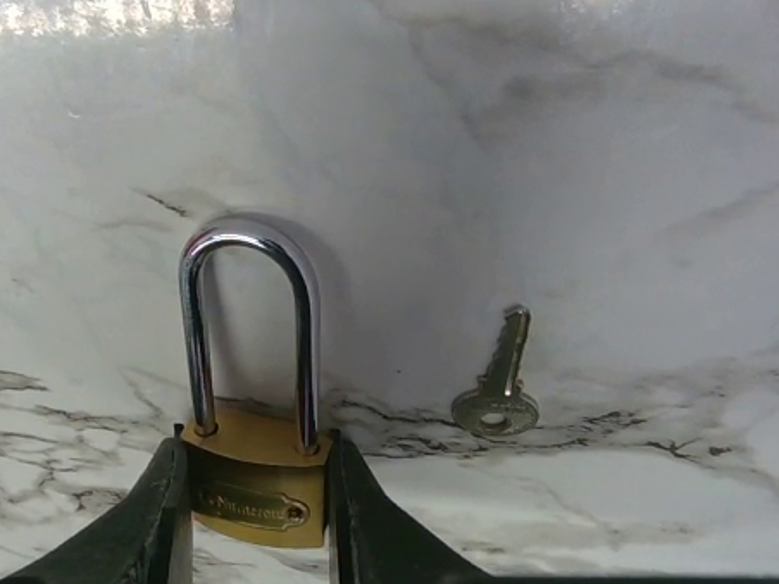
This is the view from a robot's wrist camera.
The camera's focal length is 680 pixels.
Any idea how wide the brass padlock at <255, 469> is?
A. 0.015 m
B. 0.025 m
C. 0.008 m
B

